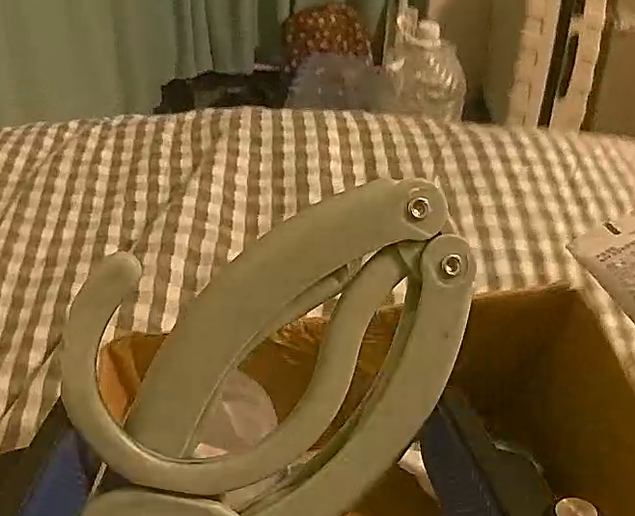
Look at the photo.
1. What depth would a depth sensor at the camera report for pixel <329, 457>?
10.6 centimetres or so.
2. What's the depth to pixel <509, 81>?
Depth: 171.9 centimetres.
3. camera to pixel <96, 501> distance pls
It's about 9.7 centimetres away.
4. Pixel <24, 139> and pixel <391, 489>: which one is nearer to the camera?
Pixel <391, 489>, it seems.
5. Camera-to-pixel <433, 510> range?
The camera is 27.8 centimetres from pixel <433, 510>.
6. I'd like the distance from the camera to pixel <346, 296>.
That's 11.0 centimetres.
